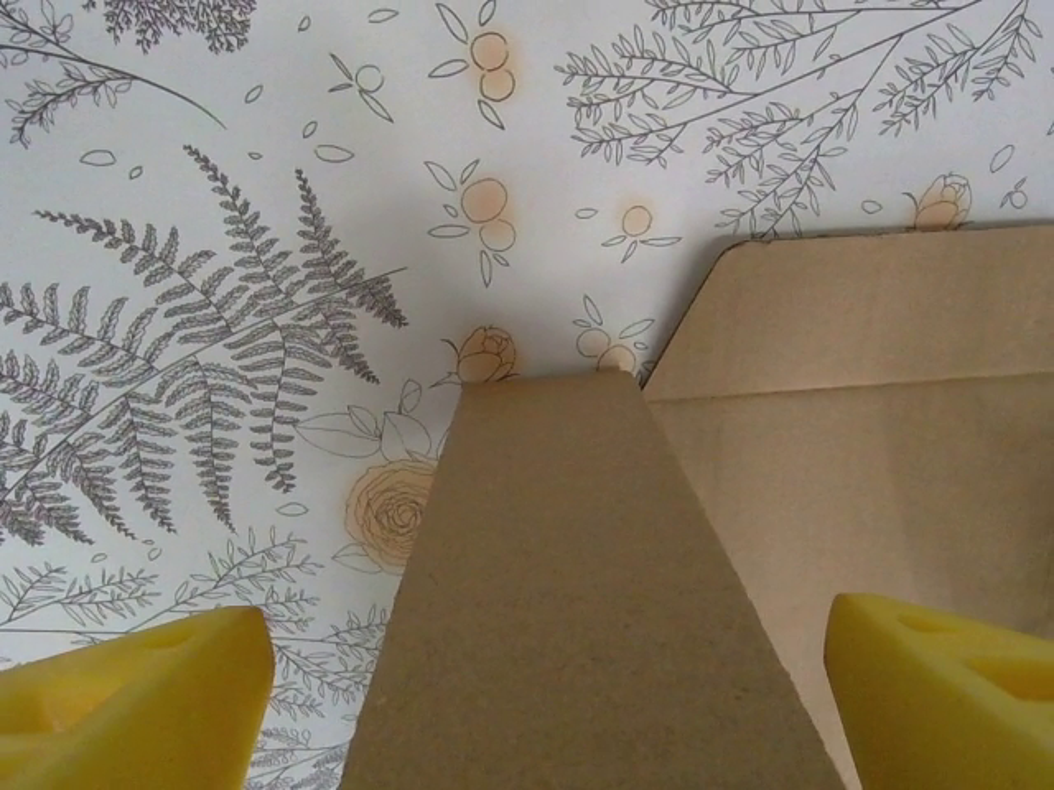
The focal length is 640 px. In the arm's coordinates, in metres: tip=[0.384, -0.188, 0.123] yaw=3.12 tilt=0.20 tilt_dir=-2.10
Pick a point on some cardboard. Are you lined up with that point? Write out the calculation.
Cardboard: at (850, 390)
Spot straight below the gripper: (507, 413)
Offset right in the picture ≈ 0.109 m
Offset up in the picture ≈ 0.002 m
Picture right, in the arm's axes = (cos(yaw), sin(yaw)) = (cos(3.12), sin(3.12)) = (-1.000, 0.022)
Picture up, in the arm's axes = (-sin(yaw), cos(yaw)) = (-0.022, -1.000)
Move = offset right × picture right + offset up × picture up = 0.109 × (-1.000, 0.022) + 0.002 × (-0.022, -1.000) = (-0.109, 0.000) m
New position = tip + move = (0.384, -0.188) + (-0.109, 0.000) = (0.275, -0.188) m
Length of the move = √((-0.109)² + 0.000²) = 0.109 m
Lined up (within 0.02 m)? 0.109 ≥ 0.02, so no
